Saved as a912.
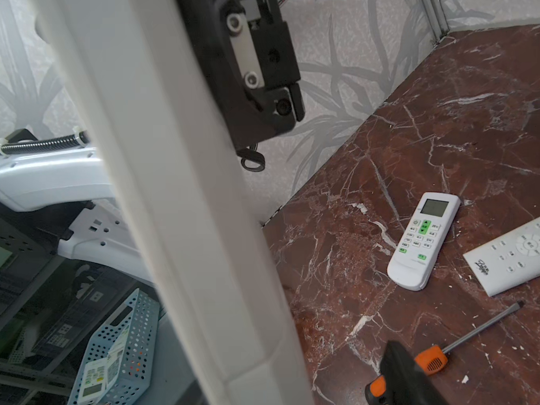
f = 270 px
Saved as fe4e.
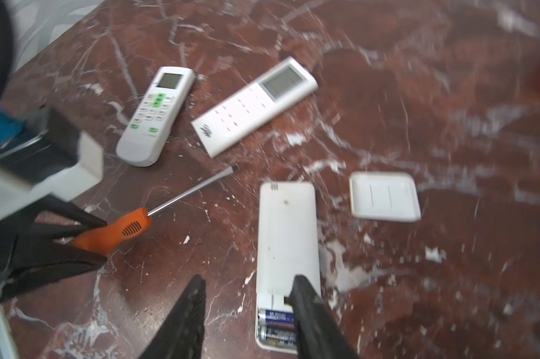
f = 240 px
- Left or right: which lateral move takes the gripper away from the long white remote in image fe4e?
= right
